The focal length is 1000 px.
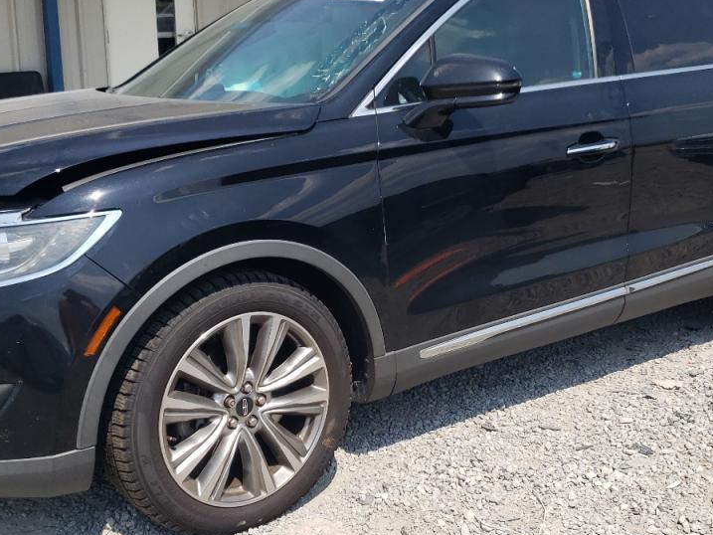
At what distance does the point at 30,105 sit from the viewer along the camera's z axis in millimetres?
3693

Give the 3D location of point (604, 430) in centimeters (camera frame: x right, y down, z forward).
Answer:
(96, 63, 388)

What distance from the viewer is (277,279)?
10.3 feet

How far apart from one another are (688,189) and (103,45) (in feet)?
23.5

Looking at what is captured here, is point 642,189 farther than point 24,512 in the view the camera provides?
Yes

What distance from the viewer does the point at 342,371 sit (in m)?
3.27

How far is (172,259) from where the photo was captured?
9.42ft

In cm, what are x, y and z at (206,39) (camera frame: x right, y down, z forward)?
(-64, -98, 428)

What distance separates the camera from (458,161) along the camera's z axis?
11.3 ft

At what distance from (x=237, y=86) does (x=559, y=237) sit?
1.33 metres

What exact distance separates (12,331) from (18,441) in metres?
0.32

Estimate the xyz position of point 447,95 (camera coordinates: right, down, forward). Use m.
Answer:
(0.30, -0.56, 3.28)

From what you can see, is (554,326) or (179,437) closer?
(179,437)

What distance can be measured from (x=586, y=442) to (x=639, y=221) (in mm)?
915

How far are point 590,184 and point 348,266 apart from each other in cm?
114

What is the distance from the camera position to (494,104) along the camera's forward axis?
3497 mm

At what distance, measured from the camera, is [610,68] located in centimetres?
393

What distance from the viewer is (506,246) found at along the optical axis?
11.8 feet

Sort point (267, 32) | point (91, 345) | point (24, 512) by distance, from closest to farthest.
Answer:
point (91, 345) < point (24, 512) < point (267, 32)

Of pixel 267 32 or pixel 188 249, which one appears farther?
pixel 267 32

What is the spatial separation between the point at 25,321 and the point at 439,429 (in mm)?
1785

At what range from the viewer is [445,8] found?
354cm

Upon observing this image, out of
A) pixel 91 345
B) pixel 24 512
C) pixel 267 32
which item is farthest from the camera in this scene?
pixel 267 32
